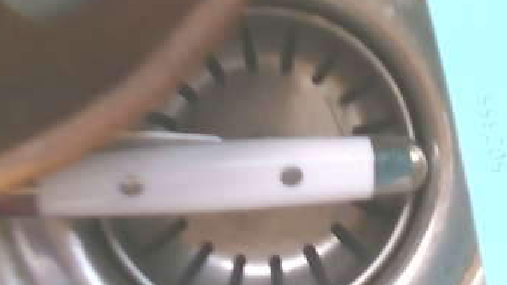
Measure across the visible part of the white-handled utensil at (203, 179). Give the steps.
Physical size: about 1.7 cm
Edge pixels: (203, 135), (204, 214)
Apparent size = sqrt((204 - 203)^2 + (214 - 135)^2) = 79 px
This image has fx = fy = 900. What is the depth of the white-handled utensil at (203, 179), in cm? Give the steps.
Distance from the camera = focal length * physical size / apparent size = 900 * 1.7 / 79 = 19.4 cm
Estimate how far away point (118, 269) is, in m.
0.21
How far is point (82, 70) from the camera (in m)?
0.18
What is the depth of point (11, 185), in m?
0.15
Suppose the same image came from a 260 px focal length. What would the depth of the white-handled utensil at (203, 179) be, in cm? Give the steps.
Distance from the camera = focal length * physical size / apparent size = 260 * 1.7 / 79 = 5.6 cm
